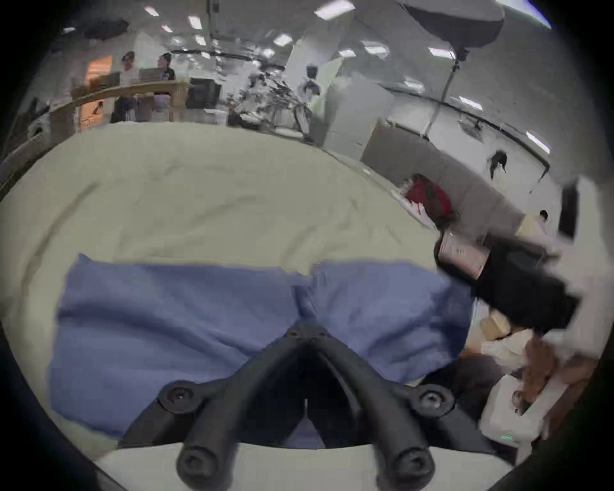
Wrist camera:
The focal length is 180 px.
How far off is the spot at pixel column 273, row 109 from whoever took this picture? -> 121.3 inches.
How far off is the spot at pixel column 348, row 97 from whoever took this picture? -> 93.7 inches.
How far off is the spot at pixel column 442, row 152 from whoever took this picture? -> 29.0 inches.
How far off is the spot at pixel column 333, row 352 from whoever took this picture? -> 3.0 inches.
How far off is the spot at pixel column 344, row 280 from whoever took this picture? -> 7.6 inches.
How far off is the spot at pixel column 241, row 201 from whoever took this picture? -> 11.3 inches.
